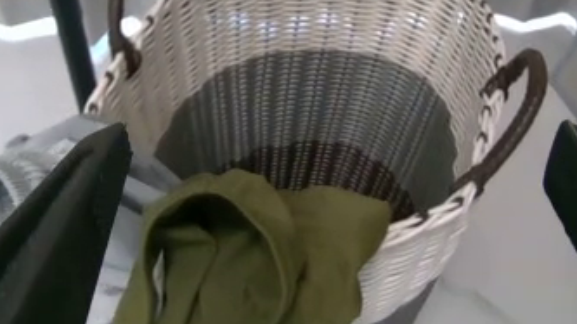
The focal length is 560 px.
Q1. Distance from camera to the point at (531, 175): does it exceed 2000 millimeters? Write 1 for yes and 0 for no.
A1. 0

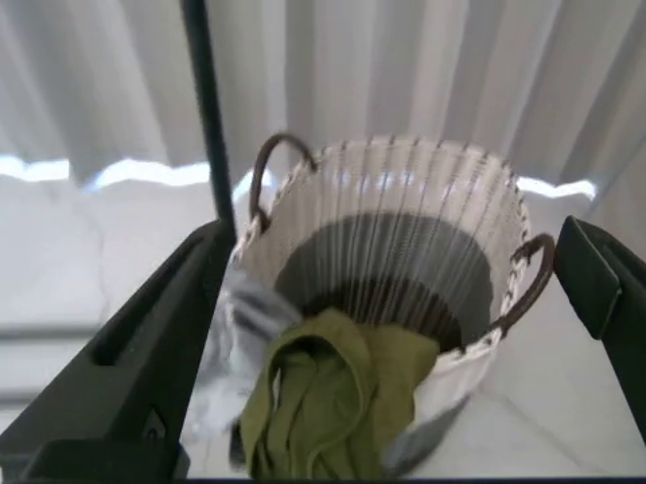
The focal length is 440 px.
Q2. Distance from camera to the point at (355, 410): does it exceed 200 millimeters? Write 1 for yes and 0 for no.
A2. 1

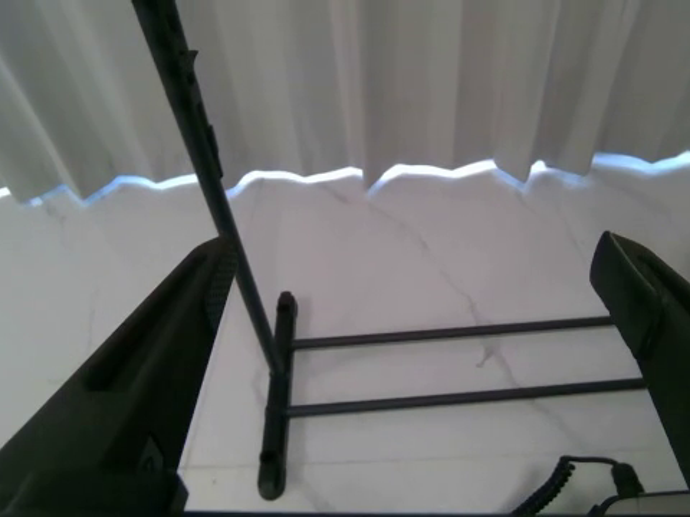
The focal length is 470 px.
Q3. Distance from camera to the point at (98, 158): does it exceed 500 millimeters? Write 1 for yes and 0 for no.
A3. 1

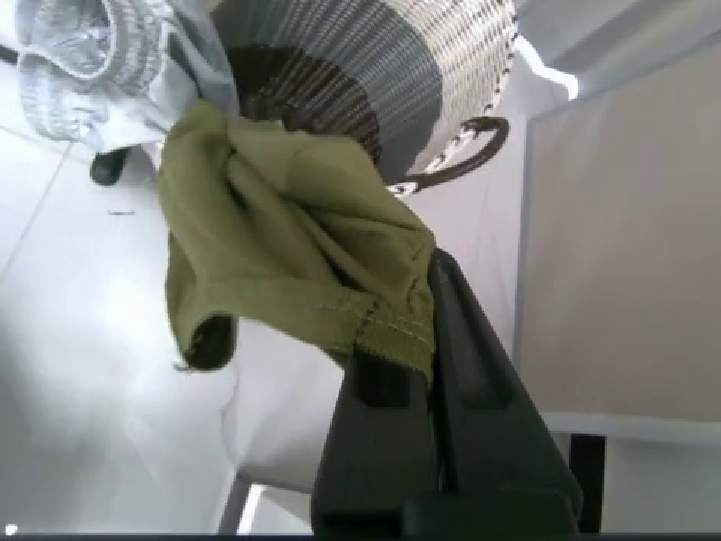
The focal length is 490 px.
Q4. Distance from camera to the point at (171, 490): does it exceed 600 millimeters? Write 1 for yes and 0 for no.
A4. 1

